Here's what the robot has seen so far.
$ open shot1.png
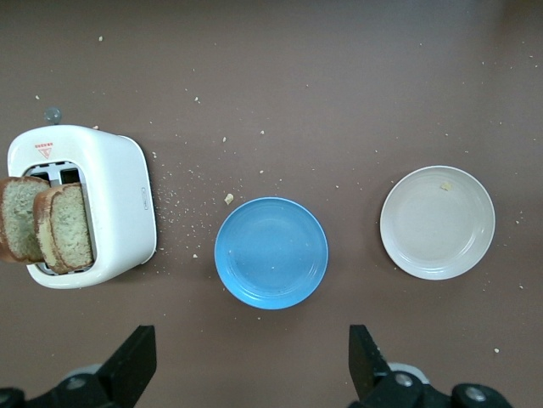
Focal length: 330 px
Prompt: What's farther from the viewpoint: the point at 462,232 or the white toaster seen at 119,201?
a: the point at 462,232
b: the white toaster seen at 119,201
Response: a

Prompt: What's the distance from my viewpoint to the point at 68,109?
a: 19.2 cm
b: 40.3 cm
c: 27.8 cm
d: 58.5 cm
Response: d

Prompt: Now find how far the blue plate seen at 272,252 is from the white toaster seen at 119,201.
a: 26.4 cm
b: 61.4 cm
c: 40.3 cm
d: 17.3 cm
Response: a

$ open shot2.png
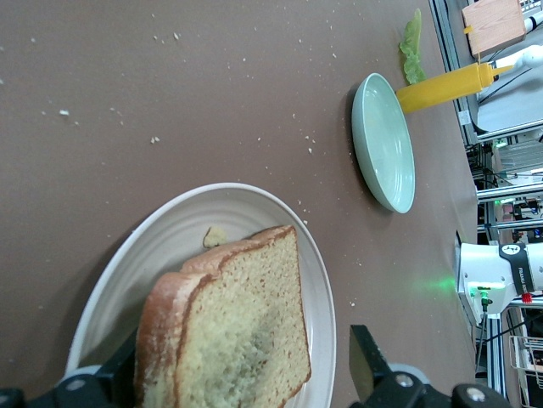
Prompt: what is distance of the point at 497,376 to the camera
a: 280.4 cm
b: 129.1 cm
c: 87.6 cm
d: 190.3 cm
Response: b

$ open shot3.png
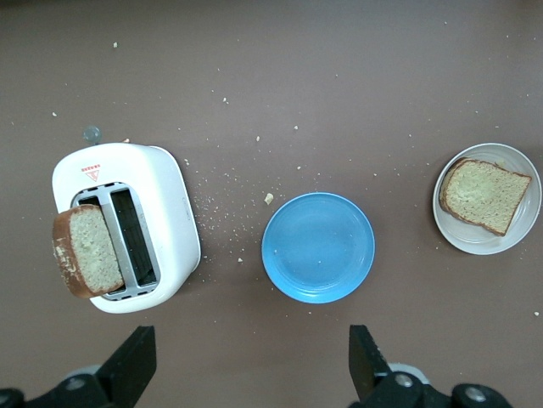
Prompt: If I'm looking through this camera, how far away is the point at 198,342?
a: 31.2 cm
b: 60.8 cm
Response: b

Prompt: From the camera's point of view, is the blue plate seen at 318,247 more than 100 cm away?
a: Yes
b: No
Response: b

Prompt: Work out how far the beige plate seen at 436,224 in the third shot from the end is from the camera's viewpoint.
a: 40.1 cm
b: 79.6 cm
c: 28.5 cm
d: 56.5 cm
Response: d

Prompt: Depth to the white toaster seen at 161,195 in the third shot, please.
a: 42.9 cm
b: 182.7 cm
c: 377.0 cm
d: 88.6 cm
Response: a

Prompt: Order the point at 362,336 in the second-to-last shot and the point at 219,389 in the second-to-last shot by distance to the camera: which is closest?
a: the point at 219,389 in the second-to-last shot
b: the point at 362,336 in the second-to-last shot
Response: b

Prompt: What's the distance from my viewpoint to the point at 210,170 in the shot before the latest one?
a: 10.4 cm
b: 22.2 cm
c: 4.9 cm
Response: b

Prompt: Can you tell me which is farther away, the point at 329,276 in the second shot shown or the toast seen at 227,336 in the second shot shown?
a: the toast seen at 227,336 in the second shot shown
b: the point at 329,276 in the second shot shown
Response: b

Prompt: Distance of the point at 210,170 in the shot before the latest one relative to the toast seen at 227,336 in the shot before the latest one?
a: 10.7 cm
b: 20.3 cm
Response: a

